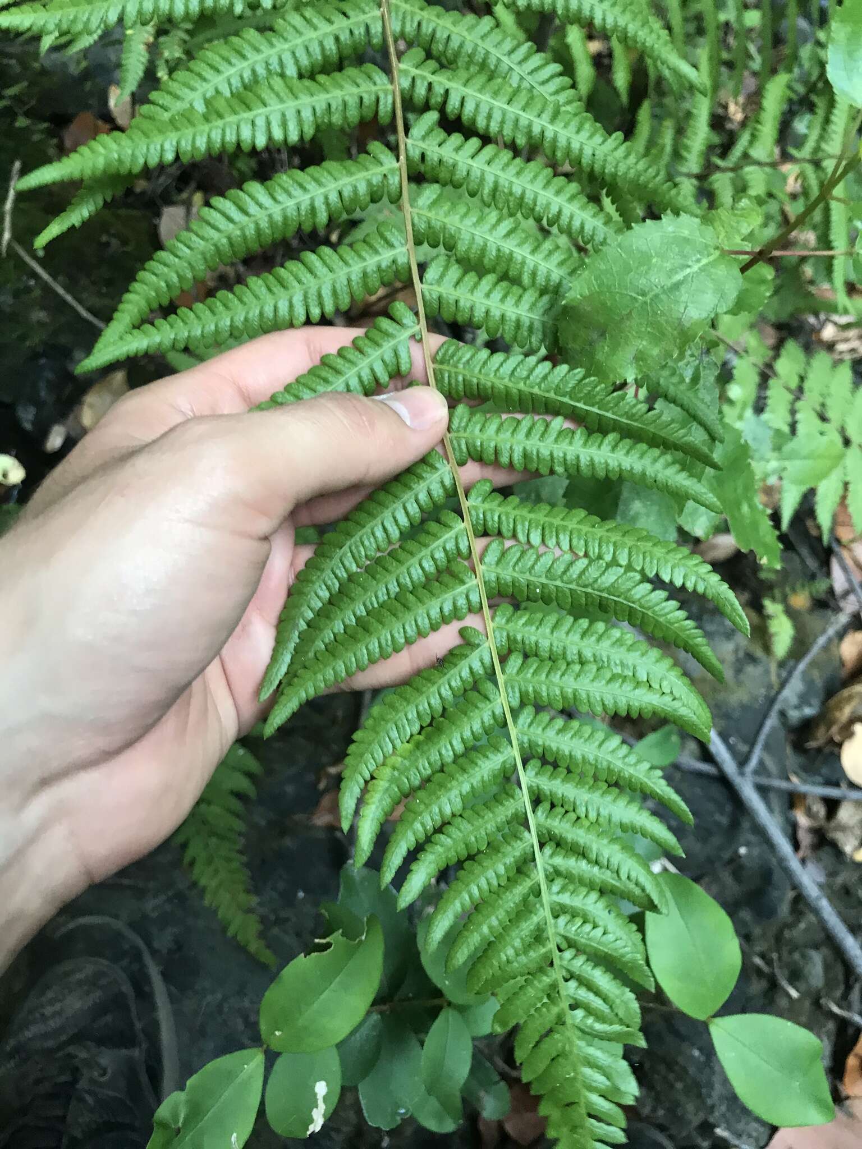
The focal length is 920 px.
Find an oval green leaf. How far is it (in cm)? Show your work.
Location: (692, 948)
Edges: (676, 873), (707, 1017)
Apparent span = √((707 - 676)² + (1017 - 873)²) = 147 px
Real span ≈ 4.9 cm
Distance = focal length × real span / apparent span = 920 × 4.9 / 147 = 30.7 cm
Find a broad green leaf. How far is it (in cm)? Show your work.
Location: (647, 298)
Edges: (569, 357), (719, 243)
Apparent span = √((719 - 569)² + (357 - 243)²) = 188 px
Real span ≈ 5.4 cm
Distance = focal length × real span / apparent span = 920 × 5.4 / 188 = 26.4 cm
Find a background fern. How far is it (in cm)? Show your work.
Location: (227, 848)
Edges: (231, 747), (254, 956)
Apparent span = √((254 - 231)² + (956 - 747)²) = 210 px
Real span ≈ 9.8 cm
Distance = focal length × real span / apparent span = 920 × 9.8 / 210 = 42.9 cm
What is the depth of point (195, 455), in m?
0.264
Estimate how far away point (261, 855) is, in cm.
47.4
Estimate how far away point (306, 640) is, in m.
0.276
